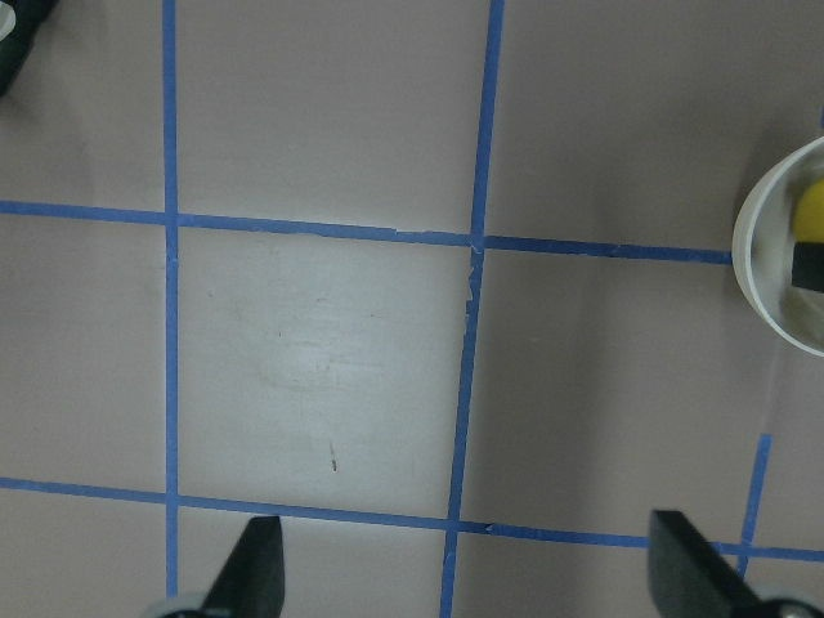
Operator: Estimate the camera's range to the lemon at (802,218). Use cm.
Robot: Approximately 42.6 centimeters.
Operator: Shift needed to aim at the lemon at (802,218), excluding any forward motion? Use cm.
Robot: 26.3 centimeters to the right / 9.3 centimeters up.
